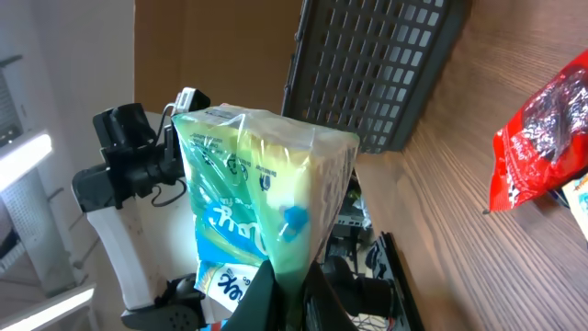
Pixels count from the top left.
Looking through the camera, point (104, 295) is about 2.8 m away.
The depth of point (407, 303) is 0.5 m.
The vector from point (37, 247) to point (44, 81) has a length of 1.2 m.
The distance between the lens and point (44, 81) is 2.0 m.
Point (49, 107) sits 2.1 m from the camera.
